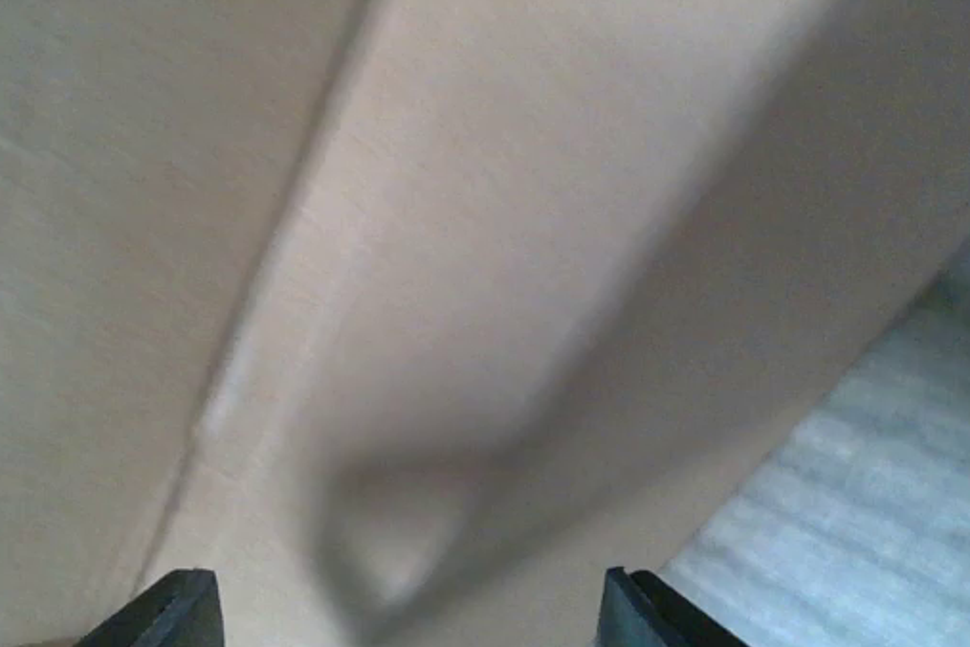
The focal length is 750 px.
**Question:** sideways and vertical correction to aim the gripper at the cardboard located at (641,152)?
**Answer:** right: 2.1 cm, then up: 5.9 cm

